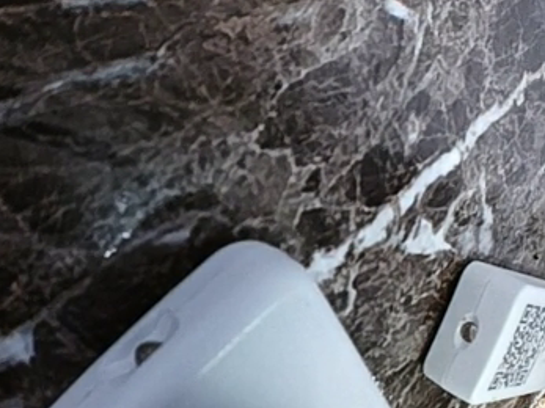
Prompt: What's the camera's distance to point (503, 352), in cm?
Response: About 13.0 cm.

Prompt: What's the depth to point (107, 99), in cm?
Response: It's 7.3 cm away.

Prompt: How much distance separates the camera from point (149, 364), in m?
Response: The depth is 0.071 m.

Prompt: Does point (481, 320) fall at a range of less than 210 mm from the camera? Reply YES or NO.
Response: YES

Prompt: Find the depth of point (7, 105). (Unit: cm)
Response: I'd estimate 6.4 cm.

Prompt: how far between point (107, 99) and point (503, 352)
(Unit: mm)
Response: Close to 115 mm.

